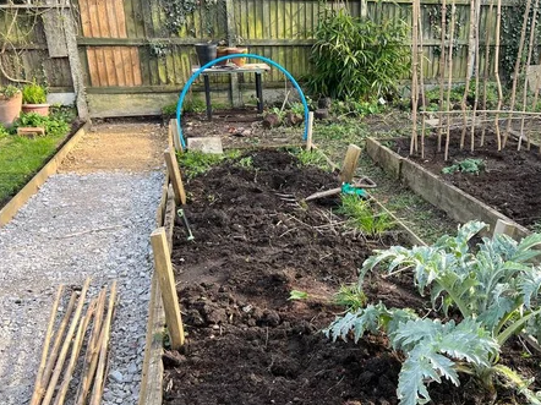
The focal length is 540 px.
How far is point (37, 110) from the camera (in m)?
7.49
